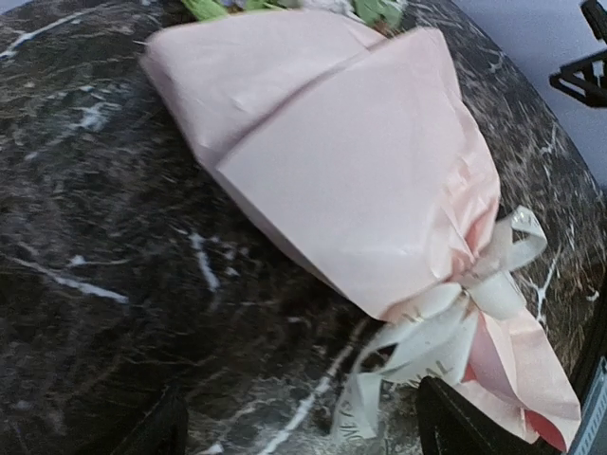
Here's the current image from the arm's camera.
Prompt: The cream ribbon at (432, 327) — depth? (Unit: cm)
Response: It's 15.6 centimeters away.

Prompt: The point at (189, 46) — depth? (Unit: cm)
Response: It's 14.4 centimeters away.

Prompt: The paper at (351, 171) — depth? (Unit: cm)
Response: It's 14.6 centimeters away.

Prompt: The point at (221, 301) — depth? (Unit: cm)
Response: It's 18.8 centimeters away.

